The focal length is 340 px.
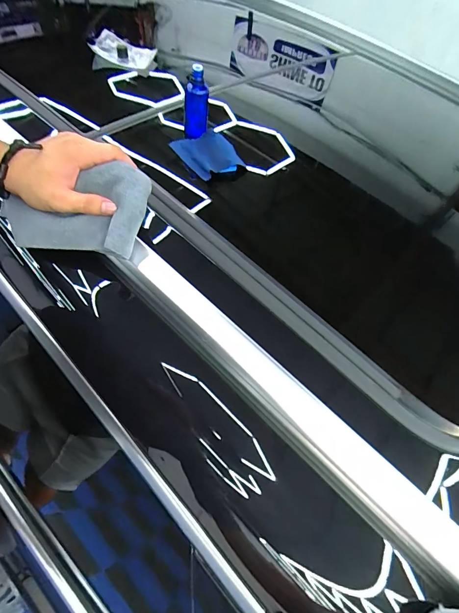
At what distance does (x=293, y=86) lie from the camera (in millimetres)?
1362

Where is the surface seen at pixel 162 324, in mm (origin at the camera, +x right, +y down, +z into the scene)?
(-76, 20, 386)

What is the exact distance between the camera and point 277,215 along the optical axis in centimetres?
181.0

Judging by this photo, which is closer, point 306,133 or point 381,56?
point 381,56

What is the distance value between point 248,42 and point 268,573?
158.4cm

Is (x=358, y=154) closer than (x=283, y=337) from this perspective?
No

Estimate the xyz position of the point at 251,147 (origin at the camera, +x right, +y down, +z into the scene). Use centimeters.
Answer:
(9.3, -67.5, 145.2)

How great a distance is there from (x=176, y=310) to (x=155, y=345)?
0.241 feet

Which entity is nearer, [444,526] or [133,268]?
[444,526]

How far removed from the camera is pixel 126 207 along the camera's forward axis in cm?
36.3

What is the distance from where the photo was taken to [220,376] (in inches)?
14.06

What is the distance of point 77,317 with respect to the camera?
1.450ft

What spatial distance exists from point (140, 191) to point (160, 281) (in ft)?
0.321

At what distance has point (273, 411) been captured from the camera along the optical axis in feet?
1.091

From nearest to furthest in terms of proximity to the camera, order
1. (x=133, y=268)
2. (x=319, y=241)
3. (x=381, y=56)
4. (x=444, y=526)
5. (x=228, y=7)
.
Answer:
(x=444, y=526)
(x=133, y=268)
(x=381, y=56)
(x=228, y=7)
(x=319, y=241)

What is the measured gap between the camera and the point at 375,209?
5.367 ft

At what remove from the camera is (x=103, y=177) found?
37.2cm

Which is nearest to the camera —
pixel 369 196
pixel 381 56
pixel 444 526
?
pixel 444 526

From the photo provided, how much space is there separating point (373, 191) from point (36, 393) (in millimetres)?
1441

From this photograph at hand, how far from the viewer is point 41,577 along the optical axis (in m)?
0.563

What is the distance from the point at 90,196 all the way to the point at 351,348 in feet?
1.098

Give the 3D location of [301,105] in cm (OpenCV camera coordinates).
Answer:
(26.9, -75.2, 127.9)

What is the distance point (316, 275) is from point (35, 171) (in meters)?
1.986
